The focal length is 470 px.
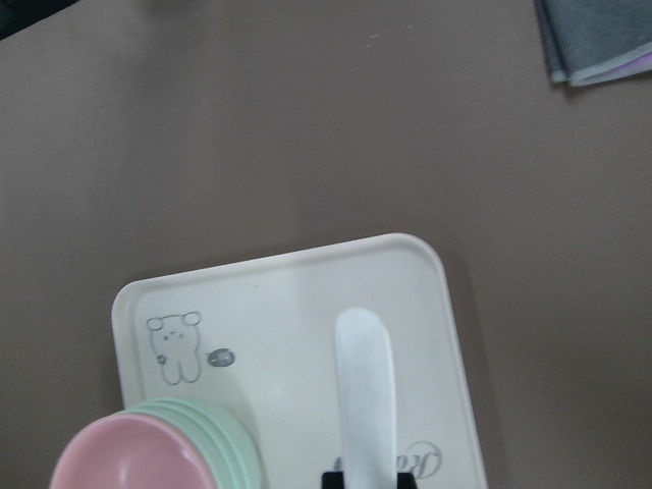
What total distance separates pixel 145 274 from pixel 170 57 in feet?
0.641

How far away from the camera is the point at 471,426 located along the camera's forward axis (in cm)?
33.2

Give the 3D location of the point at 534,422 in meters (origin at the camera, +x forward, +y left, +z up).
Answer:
(0.320, -0.142, -0.122)

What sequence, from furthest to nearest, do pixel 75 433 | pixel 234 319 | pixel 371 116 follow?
pixel 75 433 > pixel 234 319 > pixel 371 116

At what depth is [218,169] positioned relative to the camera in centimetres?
39.9

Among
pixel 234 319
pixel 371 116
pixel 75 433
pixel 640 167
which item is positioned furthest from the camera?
pixel 75 433

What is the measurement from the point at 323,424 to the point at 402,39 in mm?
301

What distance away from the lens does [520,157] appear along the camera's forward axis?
322mm

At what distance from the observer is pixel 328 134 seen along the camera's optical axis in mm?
367

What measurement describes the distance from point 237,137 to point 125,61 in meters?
0.142

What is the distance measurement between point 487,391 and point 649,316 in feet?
0.375

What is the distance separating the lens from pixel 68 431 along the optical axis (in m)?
0.452

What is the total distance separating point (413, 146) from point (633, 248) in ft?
0.525

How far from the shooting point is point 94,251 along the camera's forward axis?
0.448 m

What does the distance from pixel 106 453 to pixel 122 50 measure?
35.1 centimetres

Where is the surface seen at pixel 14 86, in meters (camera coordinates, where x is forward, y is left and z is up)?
(0.471, 0.313, 0.158)

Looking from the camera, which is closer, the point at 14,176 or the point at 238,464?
the point at 238,464

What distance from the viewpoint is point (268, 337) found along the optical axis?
15.24 inches

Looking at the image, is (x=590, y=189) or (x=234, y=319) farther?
(x=234, y=319)

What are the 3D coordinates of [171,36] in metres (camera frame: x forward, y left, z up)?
(0.414, 0.136, 0.183)

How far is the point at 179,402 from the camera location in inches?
15.09

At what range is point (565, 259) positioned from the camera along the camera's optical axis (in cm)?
31.6
